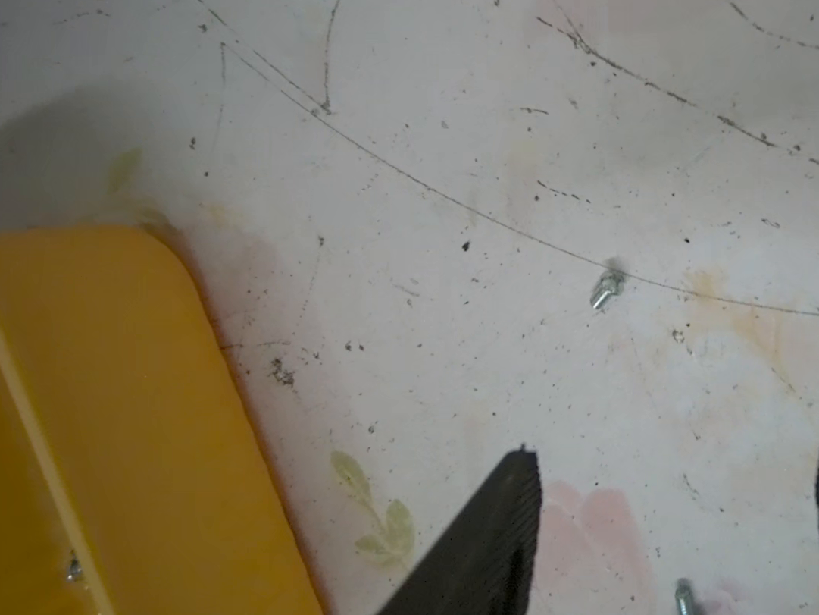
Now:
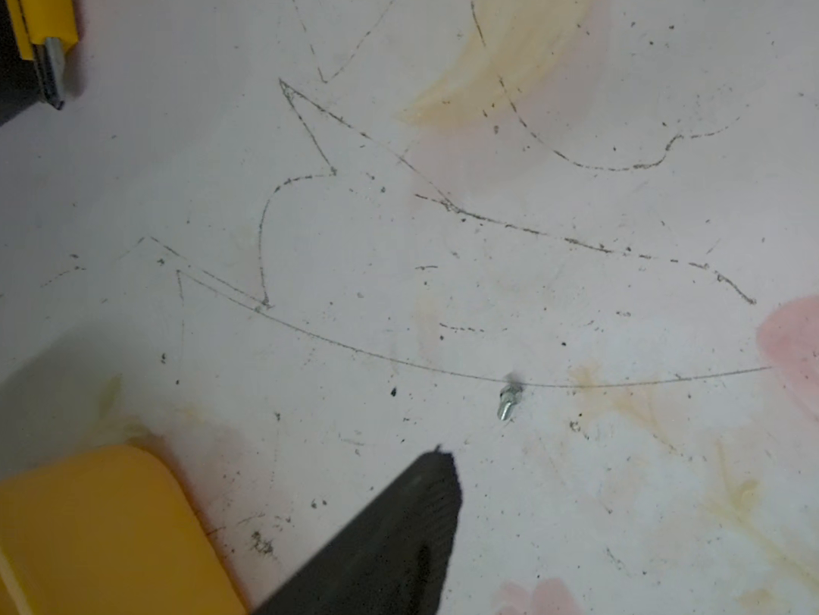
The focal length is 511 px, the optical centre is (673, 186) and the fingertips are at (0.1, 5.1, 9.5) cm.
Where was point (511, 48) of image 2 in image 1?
out of view
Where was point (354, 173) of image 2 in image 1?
out of view
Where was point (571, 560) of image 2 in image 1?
[639, 476]
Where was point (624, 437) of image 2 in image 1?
[736, 362]
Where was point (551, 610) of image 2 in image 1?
[604, 521]
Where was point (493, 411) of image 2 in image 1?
[584, 297]
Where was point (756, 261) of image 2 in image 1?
out of view
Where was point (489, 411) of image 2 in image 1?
[577, 295]
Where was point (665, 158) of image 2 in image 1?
out of view
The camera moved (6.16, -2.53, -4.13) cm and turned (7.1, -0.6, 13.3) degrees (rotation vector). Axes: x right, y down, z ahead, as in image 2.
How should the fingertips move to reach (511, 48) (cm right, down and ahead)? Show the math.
Same point in image 1: out of view, so can't triangulate
Depth ≈ 22.3 cm
Right of the camera ≈ -7.1 cm
Down from the camera ≈ -5.6 cm
Offset = (right, down, depth) - fingertips = (-7.1, -5.6, 22.3) - (0.1, 5.1, 9.5) = (-7.2, -10.7, 12.8) cm
If I closed now, would that point be between the fingertips? no
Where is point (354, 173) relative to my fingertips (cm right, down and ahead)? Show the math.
Same point in image 1: out of view, so can't triangulate
Depth ≈ 24.2 cm
Right of the camera = (x - centre x) * depth / focal length = (354 - 673) * 24.2 / 511 = -15.1 cm
Down from the camera = (y - centre y) * depth / focal length = (173 - 186) * 24.2 / 511 = -0.6 cm
Offset = (right, down, depth) - fingertips = (-15.1, -0.6, 24.2) - (0.1, 5.1, 9.5) = (-15.2, -5.7, 14.7) cm
If I closed now, would that point be between the fingertips? no
